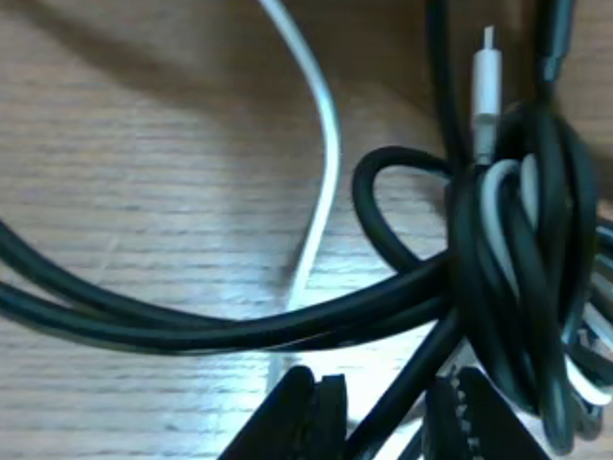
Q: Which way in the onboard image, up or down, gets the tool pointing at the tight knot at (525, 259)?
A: Judging by the wrist camera, the tool tip reaches alignment with the tight knot at (525, 259) by moving up.
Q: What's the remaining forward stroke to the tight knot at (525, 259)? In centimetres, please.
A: Measured along the approach axis, the fingertips are short of the tight knot at (525, 259) by 1 cm.
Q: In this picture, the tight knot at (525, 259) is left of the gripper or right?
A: In the photo, the tight knot at (525, 259) is found to the right of the gripper.
